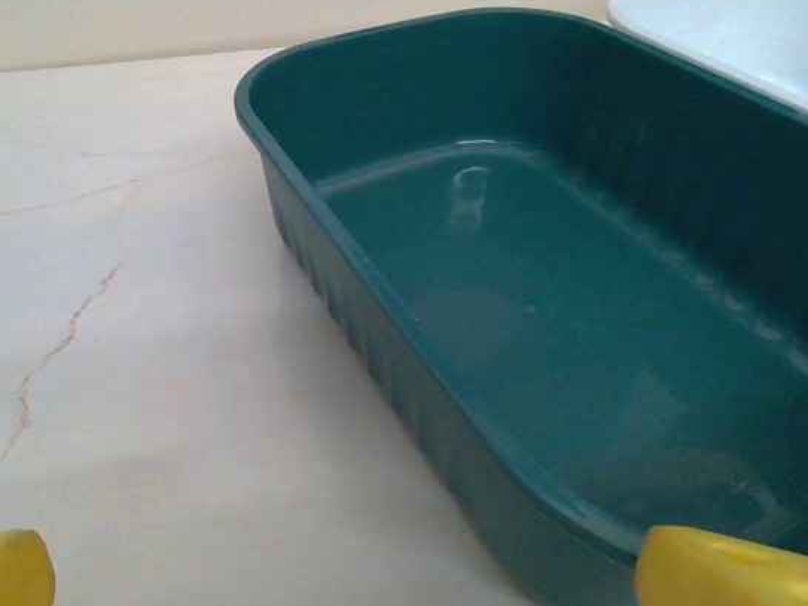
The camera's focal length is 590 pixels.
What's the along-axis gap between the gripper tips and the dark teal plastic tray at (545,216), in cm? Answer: 18.6 cm
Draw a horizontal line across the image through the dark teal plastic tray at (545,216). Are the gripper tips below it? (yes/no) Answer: yes
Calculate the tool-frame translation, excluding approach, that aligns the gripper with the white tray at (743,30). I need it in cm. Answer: right by 22.0 cm, up by 8.8 cm
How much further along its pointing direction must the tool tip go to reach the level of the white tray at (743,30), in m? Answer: 0.290 m
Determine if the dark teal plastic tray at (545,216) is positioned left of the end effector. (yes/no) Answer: no
